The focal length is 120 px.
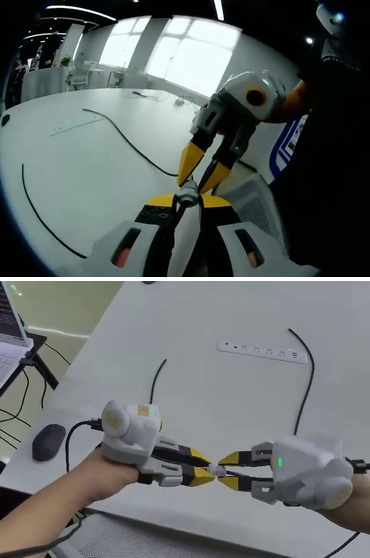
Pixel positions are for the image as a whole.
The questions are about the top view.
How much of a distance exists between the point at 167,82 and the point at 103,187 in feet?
9.181

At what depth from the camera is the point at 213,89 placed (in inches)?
93.63

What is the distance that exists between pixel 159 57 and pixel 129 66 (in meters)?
0.959

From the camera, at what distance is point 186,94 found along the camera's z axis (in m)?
2.551

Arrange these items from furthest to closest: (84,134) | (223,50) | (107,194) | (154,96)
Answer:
(223,50) → (154,96) → (84,134) → (107,194)

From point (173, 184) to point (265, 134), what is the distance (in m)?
2.441

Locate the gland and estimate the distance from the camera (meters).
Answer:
(186, 194), 0.115 meters

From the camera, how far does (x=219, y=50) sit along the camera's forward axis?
2.038 metres

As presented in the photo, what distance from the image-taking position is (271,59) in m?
1.647

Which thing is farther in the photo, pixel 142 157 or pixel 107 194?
pixel 142 157

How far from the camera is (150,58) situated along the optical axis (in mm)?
2532

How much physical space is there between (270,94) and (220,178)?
12.3 cm

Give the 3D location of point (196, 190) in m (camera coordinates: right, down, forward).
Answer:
(0.010, 0.055, 0.126)

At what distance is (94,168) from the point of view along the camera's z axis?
0.268 metres

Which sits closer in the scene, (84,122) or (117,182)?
(117,182)

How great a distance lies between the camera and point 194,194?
0.384 feet

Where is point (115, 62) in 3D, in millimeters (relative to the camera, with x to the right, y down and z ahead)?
(-2310, -2518, 2887)

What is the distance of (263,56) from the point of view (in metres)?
1.702
